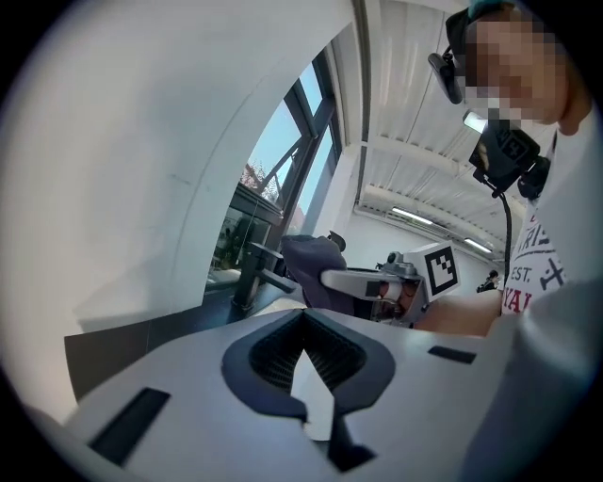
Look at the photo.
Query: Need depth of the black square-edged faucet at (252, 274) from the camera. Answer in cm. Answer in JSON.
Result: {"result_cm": 35.8}
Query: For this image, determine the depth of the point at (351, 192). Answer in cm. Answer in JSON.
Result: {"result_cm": 297.9}
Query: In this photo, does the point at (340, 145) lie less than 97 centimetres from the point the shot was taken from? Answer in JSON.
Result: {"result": false}
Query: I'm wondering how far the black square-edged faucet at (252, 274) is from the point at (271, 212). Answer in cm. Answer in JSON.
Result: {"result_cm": 70.5}
